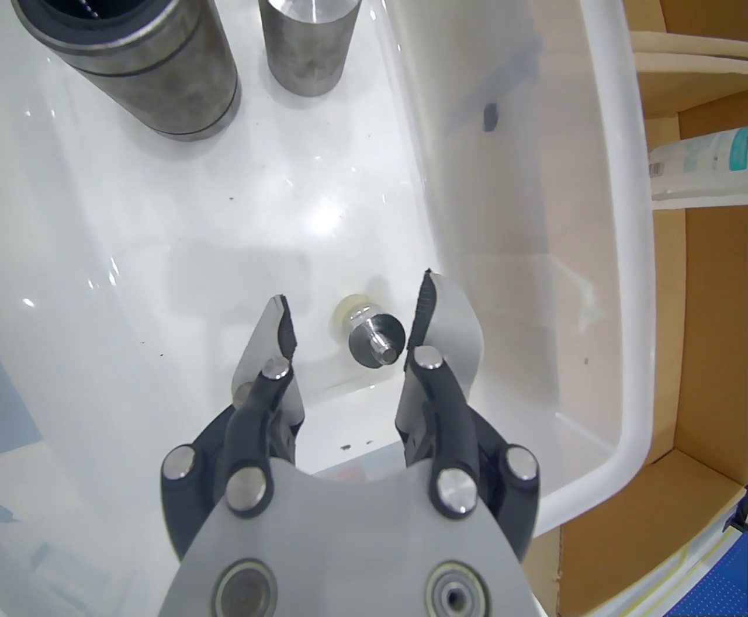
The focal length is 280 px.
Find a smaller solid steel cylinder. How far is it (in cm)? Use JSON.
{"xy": [310, 40], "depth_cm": 9.9}
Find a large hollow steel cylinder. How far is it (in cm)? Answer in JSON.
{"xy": [145, 65], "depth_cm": 7.8}
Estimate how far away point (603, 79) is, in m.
0.062
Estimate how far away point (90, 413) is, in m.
0.141
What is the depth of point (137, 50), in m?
0.071
